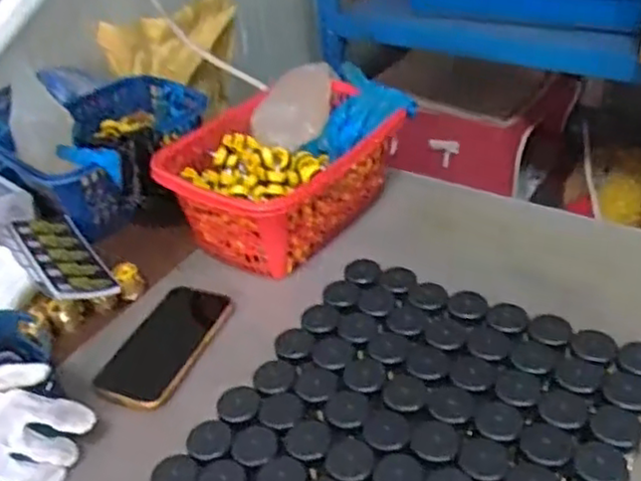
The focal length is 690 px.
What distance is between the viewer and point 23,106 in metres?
0.83

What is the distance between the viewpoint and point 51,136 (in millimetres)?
833

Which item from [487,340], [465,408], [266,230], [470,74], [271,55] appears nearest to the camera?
[465,408]

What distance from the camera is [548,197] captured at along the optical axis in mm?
1803

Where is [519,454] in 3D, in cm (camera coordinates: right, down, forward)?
(13.6, 14.7, 47.0)

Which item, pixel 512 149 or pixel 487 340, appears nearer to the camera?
pixel 487 340

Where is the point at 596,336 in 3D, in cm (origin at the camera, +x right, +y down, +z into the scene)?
(21.9, 7.6, 54.5)

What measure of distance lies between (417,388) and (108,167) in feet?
1.44

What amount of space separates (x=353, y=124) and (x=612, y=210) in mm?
983

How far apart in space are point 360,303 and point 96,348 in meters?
0.27

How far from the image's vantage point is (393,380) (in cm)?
53.2

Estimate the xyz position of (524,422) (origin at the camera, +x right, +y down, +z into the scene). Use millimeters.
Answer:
(146, 131, 493)

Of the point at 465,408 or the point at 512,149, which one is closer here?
the point at 465,408

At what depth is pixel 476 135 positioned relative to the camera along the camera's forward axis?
150.7cm

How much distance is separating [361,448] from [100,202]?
46.0 centimetres

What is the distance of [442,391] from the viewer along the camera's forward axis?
521mm

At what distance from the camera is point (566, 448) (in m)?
0.47

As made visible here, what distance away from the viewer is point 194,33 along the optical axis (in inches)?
42.61

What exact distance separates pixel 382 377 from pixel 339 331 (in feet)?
0.20

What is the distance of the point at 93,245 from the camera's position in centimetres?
75.7

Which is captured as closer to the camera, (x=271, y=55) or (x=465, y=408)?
(x=465, y=408)

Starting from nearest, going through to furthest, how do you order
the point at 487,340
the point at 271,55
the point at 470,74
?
the point at 487,340 < the point at 271,55 < the point at 470,74

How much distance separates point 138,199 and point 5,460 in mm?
336
